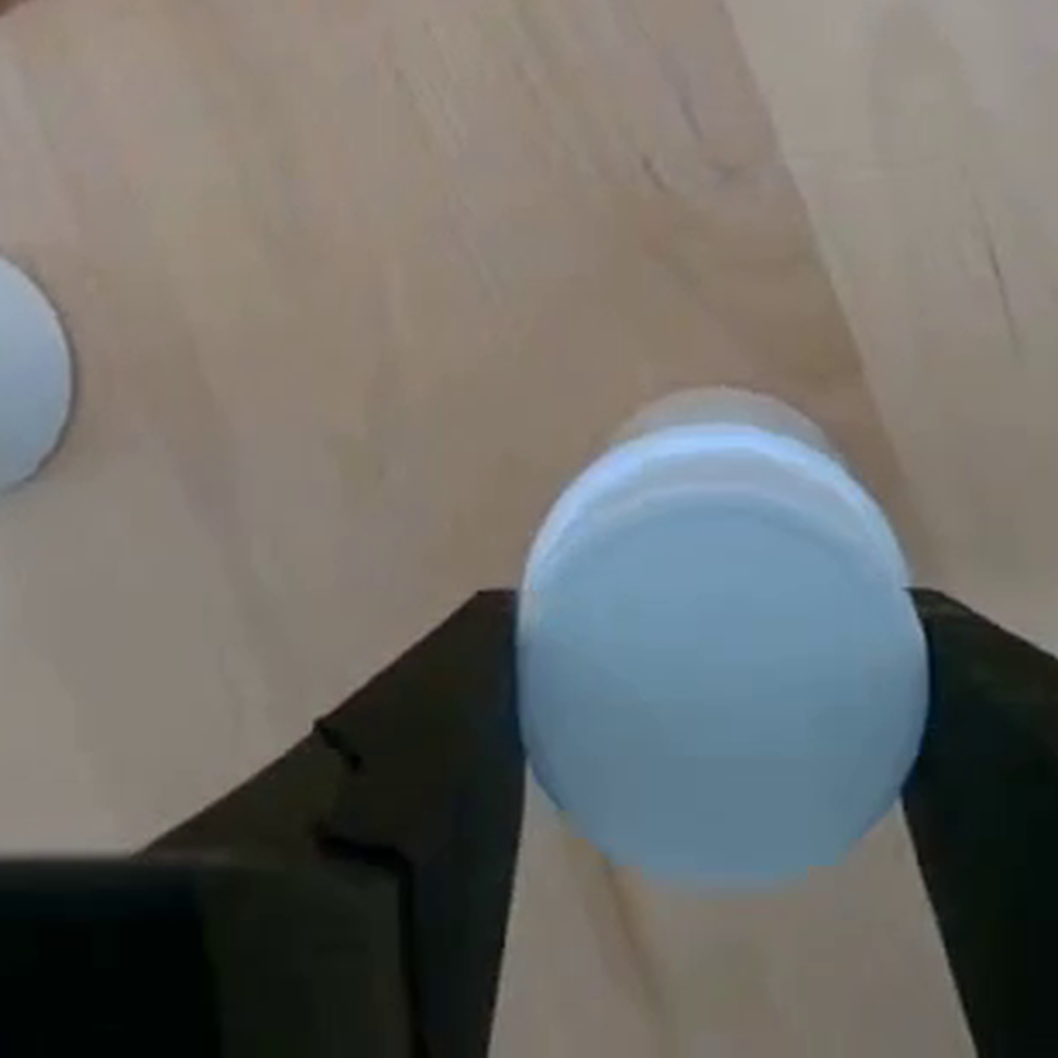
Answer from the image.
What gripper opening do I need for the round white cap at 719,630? 33 mm.
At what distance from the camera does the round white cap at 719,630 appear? 90 mm.
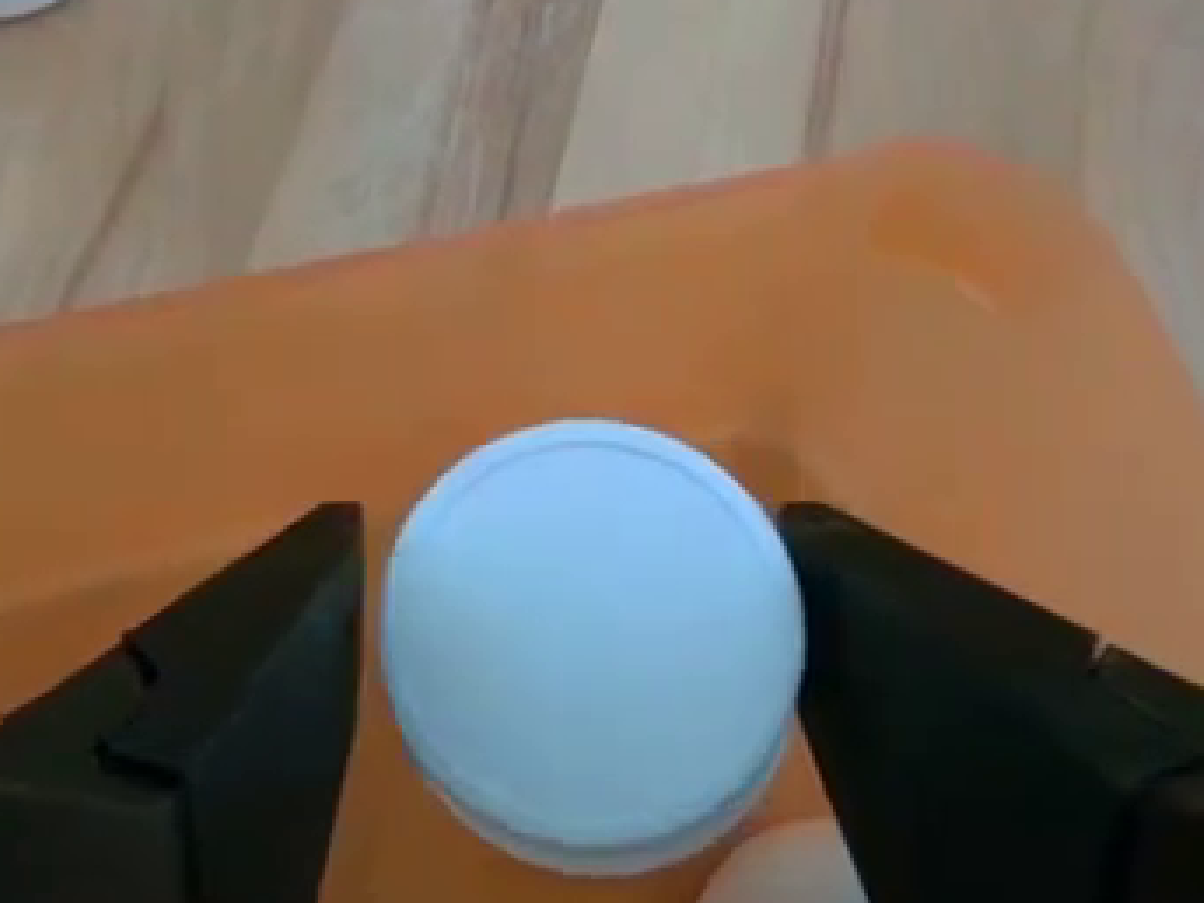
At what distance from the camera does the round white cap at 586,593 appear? 93 mm.
